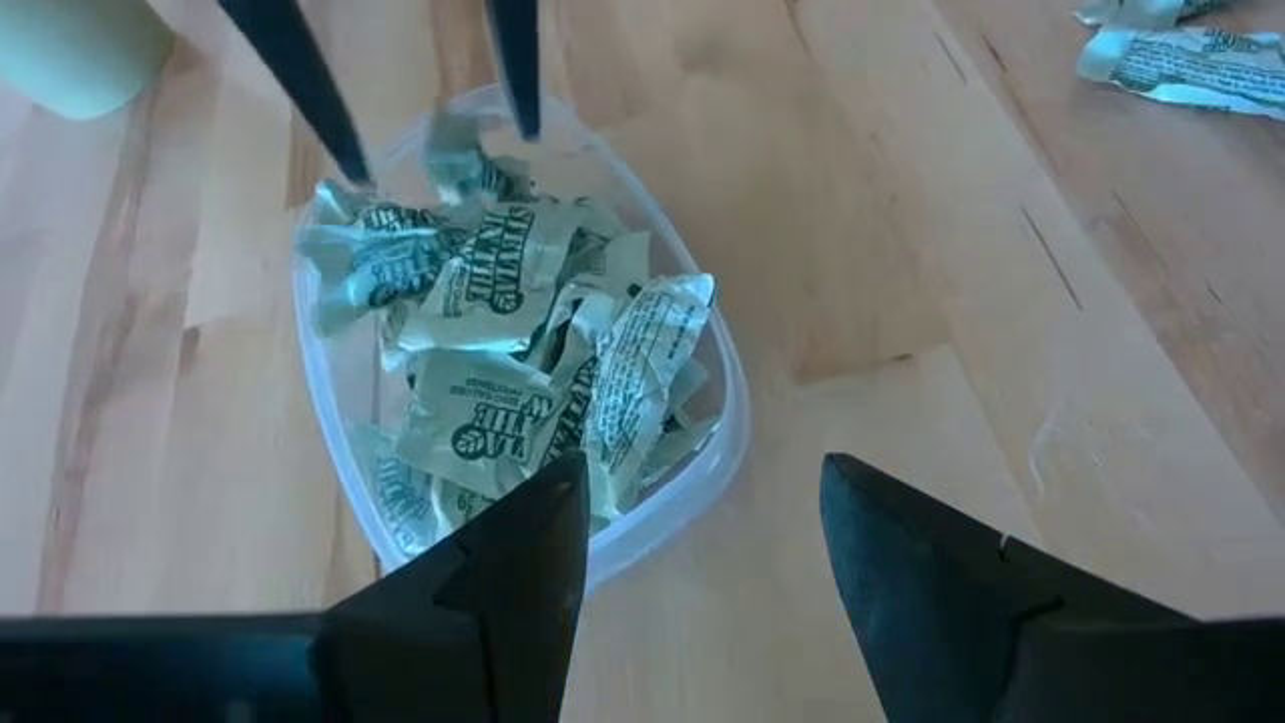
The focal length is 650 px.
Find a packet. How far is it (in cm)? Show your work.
Pixel: (484, 400)
Edge pixels: (445, 478), (498, 354)
Apparent span = √((498 - 445)² + (478 - 354)²) = 135 px
Physical span ≈ 3.1 cm
Distance = focal length · physical span / apparent span = 650 · 3.1 / 135 = 14.9 cm
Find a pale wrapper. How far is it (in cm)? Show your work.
Pixel: (649, 342)
Edge pixels: (599, 373), (666, 400)
Apparent span = √((666 - 599)² + (400 - 373)²) = 72 px
Physical span ≈ 1.6 cm
Distance = focal length · physical span / apparent span = 650 · 1.6 / 72 = 14.4 cm
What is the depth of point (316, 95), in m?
0.13
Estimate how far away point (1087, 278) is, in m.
0.17
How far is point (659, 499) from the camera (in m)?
0.13
